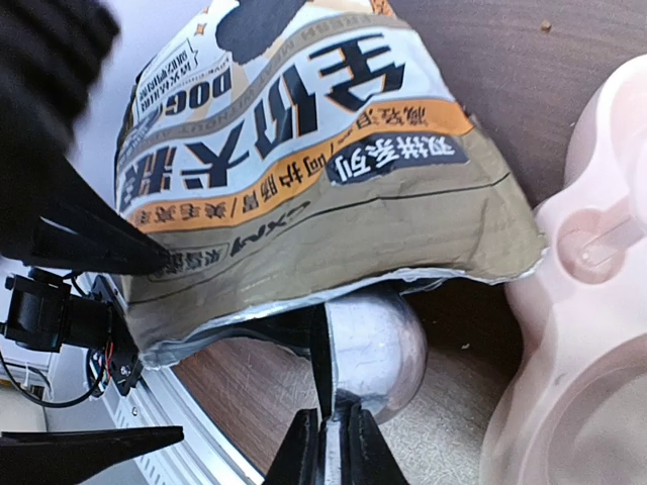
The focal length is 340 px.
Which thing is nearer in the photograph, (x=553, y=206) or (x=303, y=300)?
(x=303, y=300)

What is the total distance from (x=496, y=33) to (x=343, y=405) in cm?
29.9

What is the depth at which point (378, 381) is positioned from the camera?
94mm

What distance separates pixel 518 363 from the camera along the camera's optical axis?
15.8 centimetres

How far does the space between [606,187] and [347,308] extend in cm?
12.8

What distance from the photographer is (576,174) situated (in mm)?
130

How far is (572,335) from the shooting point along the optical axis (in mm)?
109

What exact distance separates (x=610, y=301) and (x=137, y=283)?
20.0 centimetres

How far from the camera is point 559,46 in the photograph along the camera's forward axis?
19.8cm

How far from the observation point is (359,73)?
14.5 centimetres

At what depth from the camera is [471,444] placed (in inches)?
6.11

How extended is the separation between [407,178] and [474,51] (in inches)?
7.92

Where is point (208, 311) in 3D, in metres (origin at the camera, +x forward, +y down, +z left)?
(0.116, 0.026, 0.043)

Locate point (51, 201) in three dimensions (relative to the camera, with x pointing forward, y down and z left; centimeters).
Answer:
(9.1, -1.3, 9.5)

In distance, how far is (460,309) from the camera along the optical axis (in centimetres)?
18.6

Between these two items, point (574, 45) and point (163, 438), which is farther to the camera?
point (574, 45)

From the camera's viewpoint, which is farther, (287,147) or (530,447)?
(287,147)

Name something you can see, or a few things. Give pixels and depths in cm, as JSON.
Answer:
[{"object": "scoop", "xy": [369, 349], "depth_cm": 9.6}, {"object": "bag", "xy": [303, 152], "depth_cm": 14.4}]
